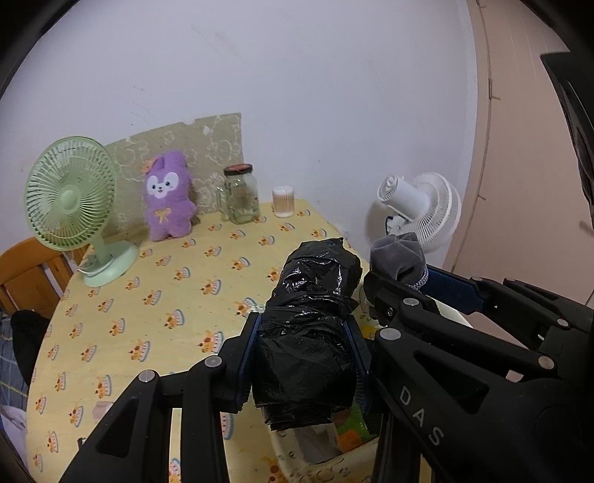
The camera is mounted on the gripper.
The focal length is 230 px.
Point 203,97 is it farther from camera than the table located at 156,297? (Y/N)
Y.
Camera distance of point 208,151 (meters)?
It's about 0.530m away.
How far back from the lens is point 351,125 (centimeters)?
It's 61.5cm away.
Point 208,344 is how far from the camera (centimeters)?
The depth is 27.6cm.
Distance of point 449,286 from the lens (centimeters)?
About 11.1cm from the camera.
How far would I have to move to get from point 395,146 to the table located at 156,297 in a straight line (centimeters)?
I'd say 84.6cm.
